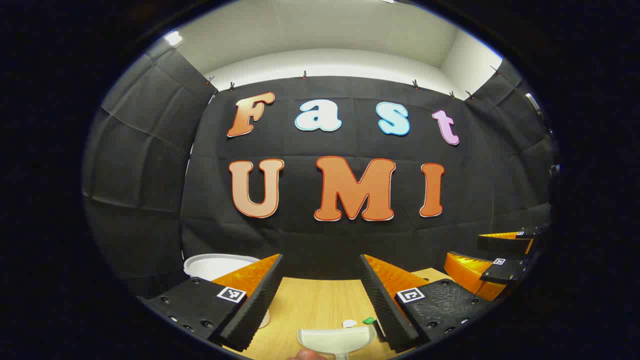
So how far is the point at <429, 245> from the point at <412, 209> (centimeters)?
26

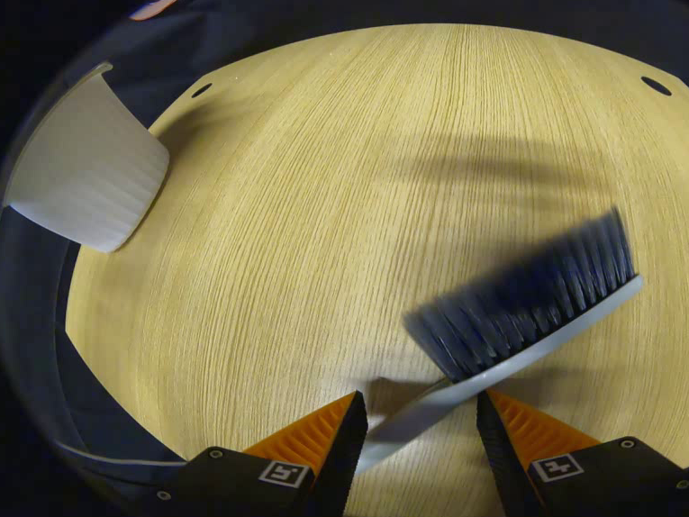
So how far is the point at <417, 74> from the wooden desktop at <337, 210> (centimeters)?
19

